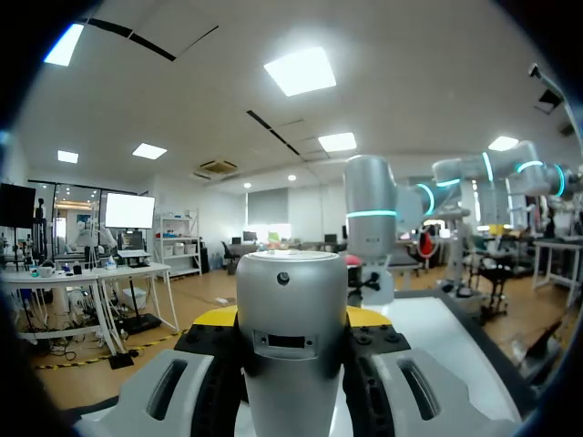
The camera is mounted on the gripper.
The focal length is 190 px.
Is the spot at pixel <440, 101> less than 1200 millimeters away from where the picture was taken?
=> no
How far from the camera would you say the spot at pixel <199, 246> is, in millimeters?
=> about 4519 millimeters
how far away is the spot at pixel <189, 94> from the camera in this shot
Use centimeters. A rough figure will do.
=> about 159 centimeters
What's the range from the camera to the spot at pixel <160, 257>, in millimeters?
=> about 3548 millimeters
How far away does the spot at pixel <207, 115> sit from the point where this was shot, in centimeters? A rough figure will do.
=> about 209 centimeters
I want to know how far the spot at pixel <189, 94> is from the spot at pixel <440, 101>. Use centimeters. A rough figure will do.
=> about 315 centimeters
